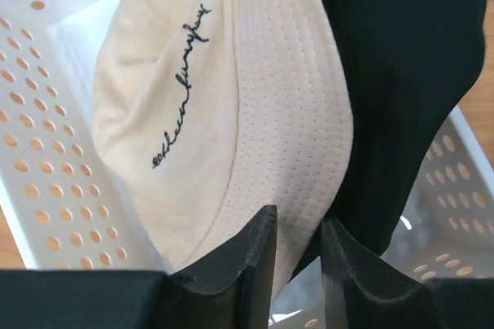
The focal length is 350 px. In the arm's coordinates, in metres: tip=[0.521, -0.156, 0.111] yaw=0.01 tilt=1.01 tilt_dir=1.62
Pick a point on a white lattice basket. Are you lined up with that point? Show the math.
White lattice basket: at (45, 195)
Going straight down, the gripper lands at: (298, 218)
Error right in the image ≈ -0.138 m
Error up in the image ≈ 0.009 m
Image right, in the arm's axes = (cos(yaw), sin(yaw)) = (cos(0.01), sin(0.01)) = (1.000, 0.010)
Image up, in the arm's axes = (-sin(yaw), cos(yaw)) = (-0.010, 1.000)
Move = error right · image right + error up · image up = -0.138 · (1.000, 0.010) + 0.009 · (-0.010, 1.000) = (-0.138, 0.008) m
Target = tip + move = (0.521, -0.156) + (-0.138, 0.008) = (0.383, -0.148) m
Length of the move = √((-0.138)² + 0.008²) = 0.138 m
Lined up (within 0.02 m)? 0.138 ≥ 0.02, so no
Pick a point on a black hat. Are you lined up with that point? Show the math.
Black hat: at (404, 82)
Going straight down, the gripper lands at: (298, 218)
Error right in the image ≈ 0.039 m
Error up in the image ≈ 0.047 m
Image right, in the arm's axes = (cos(yaw), sin(yaw)) = (cos(0.01), sin(0.01)) = (1.000, 0.010)
Image up, in the arm's axes = (-sin(yaw), cos(yaw)) = (-0.010, 1.000)
Move = error right · image right + error up · image up = 0.039 · (1.000, 0.010) + 0.047 · (-0.010, 1.000) = (0.039, 0.047) m
Target = tip + move = (0.521, -0.156) + (0.039, 0.047) = (0.560, -0.109) m
Length of the move = √(0.039² + 0.047²) = 0.061 m
Lined up (within 0.02 m)? 0.061 ≥ 0.02, so no
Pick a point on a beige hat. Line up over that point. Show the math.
Beige hat: at (217, 106)
Going straight down, the gripper lands at: (298, 218)
Error right in the image ≈ -0.038 m
Error up in the image ≈ 0.050 m
Image right, in the arm's axes = (cos(yaw), sin(yaw)) = (cos(0.01), sin(0.01)) = (1.000, 0.010)
Image up, in the arm's axes = (-sin(yaw), cos(yaw)) = (-0.010, 1.000)
Move = error right · image right + error up · image up = -0.038 · (1.000, 0.010) + 0.050 · (-0.010, 1.000) = (-0.038, 0.050) m
Target = tip + move = (0.521, -0.156) + (-0.038, 0.050) = (0.483, -0.106) m
Length of the move = √((-0.038)² + 0.050²) = 0.063 m
Lined up before the move (within 0.02 m)? 0.063 ≥ 0.02, so no
